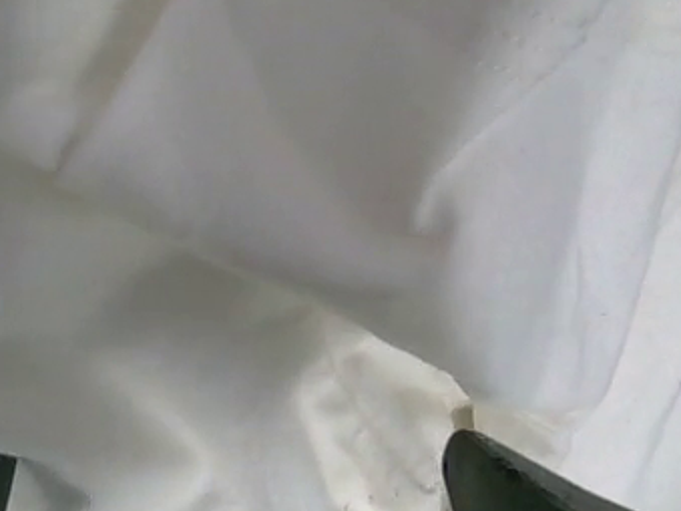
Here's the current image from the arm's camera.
Q: I'd like to know the distance between the point at 653,345 and the point at 475,176.
[a] 50 mm [b] 110 mm [c] 242 mm
A: [b] 110 mm
Q: Which one is farther, camera-wise: the point at 101,449 or the point at 653,345?
[a] the point at 653,345 [b] the point at 101,449
A: [a] the point at 653,345
Q: Distance of the point at 386,55 from the lens?
[a] 1042 mm [b] 538 mm [c] 278 mm [d] 144 mm
A: [d] 144 mm
Q: In this picture, how far from the camera is the point at 350,485?
[a] 1418 mm [b] 183 mm [c] 716 mm [d] 362 mm
A: [b] 183 mm
Q: How far does the point at 537,238 lie from the point of view of this shot?
[a] 338 mm [b] 234 mm [c] 487 mm [d] 162 mm
A: [d] 162 mm
Q: how far away is the point at 475,176 from the camera in this shot
[a] 151 mm [b] 598 mm [c] 378 mm [d] 239 mm
A: [a] 151 mm
Q: Depth to the point at 487,190, please.
[a] 153 mm [b] 77 mm
A: [a] 153 mm
Q: What distance separates the point at 350,485 from the point at 386,55?
[a] 97 mm [b] 15 mm [c] 28 mm [d] 53 mm
A: [a] 97 mm
